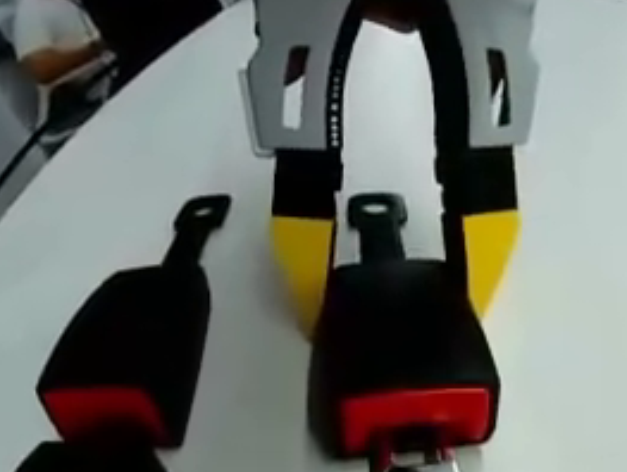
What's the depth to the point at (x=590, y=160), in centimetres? 30.6 centimeters
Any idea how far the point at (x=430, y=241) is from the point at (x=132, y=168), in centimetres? 22.3 centimeters
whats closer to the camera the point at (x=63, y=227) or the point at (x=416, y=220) The point at (x=416, y=220)
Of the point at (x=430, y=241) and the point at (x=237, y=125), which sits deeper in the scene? The point at (x=237, y=125)
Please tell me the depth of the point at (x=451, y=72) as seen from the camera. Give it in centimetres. 16.6 centimeters
